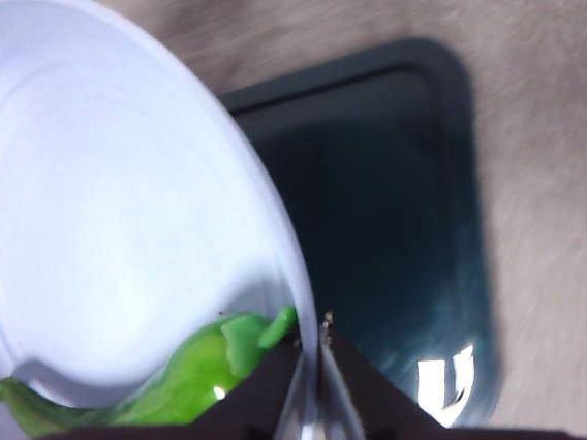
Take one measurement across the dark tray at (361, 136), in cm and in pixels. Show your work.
Actual size ≈ 13.7 cm
Opposite edges: (336, 60), (429, 358)
Size in the image = √((429 - 336)² + (358 - 60)²) = 312 px
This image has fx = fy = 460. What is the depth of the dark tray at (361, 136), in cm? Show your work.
Distance from the camera = focal length × actual size / size in the image = 460 × 13.7 / 312 = 20.2 cm
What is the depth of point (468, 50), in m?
0.187
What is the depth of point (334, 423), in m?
0.103
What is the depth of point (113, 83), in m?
0.145
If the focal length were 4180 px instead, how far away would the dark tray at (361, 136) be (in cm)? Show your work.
Distance from the camera = focal length × actual size / size in the image = 4180 × 13.7 / 312 = 183.5 cm
